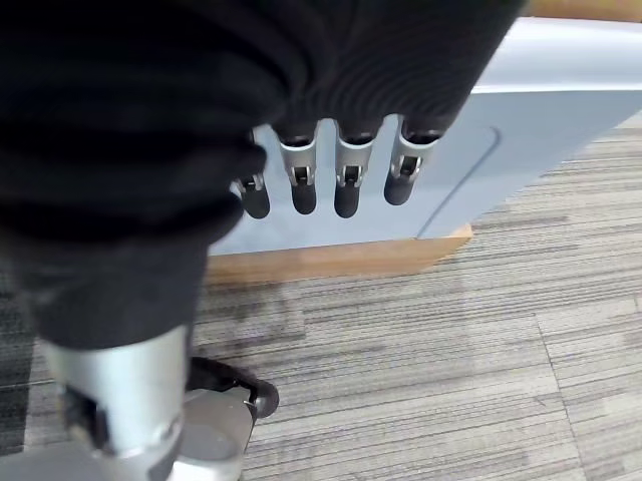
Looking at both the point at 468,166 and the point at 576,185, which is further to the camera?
the point at 576,185

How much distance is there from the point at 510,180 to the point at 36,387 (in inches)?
27.84

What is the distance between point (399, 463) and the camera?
0.53m

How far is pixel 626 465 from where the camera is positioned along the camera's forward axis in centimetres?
54.7

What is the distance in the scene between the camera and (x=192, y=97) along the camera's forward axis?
0.06m

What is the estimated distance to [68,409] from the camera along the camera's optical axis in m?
0.08

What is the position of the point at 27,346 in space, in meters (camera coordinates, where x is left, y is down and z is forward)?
(0.462, 0.147, 0.523)

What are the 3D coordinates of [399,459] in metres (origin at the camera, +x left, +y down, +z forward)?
(-0.155, 0.336, 0.528)

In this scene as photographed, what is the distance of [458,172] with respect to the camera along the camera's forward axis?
0.831 ft

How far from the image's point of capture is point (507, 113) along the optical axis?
0.18 metres

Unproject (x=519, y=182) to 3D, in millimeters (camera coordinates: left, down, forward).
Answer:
(-189, -66, 281)

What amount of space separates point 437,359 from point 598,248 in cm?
44.1

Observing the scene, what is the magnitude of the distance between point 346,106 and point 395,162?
0.194ft

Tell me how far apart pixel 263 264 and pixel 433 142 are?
15.29 inches

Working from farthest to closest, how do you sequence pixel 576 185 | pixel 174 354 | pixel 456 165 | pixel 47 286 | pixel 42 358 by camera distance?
1. pixel 576 185
2. pixel 42 358
3. pixel 456 165
4. pixel 174 354
5. pixel 47 286

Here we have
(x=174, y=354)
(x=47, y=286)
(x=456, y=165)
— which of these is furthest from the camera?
(x=456, y=165)

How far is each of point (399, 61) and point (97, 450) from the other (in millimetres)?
140

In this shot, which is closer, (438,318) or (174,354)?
(174,354)

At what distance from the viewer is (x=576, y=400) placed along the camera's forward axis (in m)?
0.57

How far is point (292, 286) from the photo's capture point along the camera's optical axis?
1.940ft

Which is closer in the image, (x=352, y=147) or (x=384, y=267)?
(x=352, y=147)

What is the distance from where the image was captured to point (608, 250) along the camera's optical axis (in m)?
0.67
